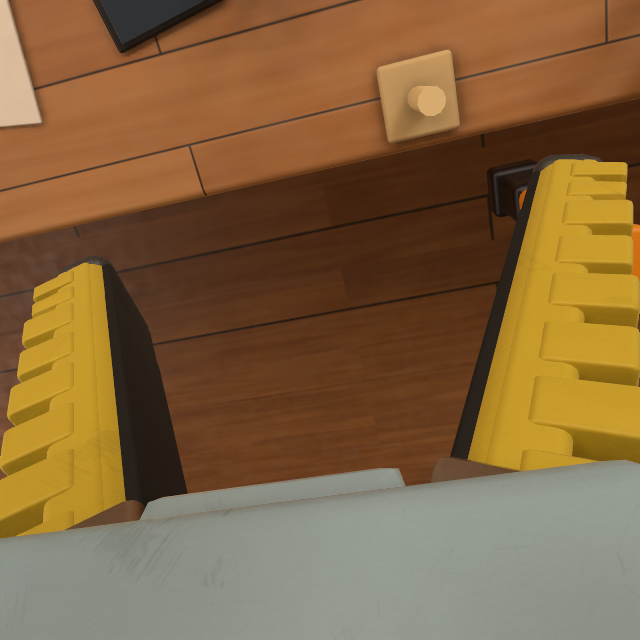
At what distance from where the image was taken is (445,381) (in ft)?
5.537

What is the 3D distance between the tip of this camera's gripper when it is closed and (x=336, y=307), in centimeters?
147.2

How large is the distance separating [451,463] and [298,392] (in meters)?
1.703

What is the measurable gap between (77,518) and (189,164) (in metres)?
0.682

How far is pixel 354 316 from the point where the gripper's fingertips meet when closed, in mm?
1483

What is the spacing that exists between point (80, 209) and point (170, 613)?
780 mm

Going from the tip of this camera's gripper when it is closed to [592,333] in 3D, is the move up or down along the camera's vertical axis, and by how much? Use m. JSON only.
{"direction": "down", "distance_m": 0.019}

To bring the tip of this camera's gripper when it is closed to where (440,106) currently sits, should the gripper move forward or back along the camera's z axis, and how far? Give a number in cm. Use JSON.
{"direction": "forward", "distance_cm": 37.7}

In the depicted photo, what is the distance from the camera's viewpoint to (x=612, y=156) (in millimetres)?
1375

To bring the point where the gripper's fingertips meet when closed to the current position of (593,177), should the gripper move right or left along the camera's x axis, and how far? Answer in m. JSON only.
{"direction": "right", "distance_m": 0.057}

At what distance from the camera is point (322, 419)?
70.24 inches

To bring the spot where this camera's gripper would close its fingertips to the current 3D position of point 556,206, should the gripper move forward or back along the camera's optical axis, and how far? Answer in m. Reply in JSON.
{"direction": "back", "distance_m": 0.037}

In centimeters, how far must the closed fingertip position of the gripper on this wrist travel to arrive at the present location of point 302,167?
57.8

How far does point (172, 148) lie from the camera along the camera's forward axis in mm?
689

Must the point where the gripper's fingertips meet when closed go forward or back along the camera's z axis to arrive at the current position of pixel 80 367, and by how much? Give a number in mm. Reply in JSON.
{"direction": "back", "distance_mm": 40}

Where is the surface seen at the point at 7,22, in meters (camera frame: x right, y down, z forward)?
(-0.382, -0.363, 0.637)

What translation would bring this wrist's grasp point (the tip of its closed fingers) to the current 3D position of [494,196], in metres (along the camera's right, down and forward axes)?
(0.217, -0.136, 0.508)

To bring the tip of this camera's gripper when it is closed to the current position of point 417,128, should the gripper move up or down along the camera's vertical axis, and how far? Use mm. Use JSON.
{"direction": "up", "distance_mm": 220}

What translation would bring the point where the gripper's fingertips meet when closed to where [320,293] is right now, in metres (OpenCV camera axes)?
(0.002, -0.064, 1.456)

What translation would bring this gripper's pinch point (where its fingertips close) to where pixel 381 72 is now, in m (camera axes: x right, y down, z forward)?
(0.074, -0.278, 0.483)
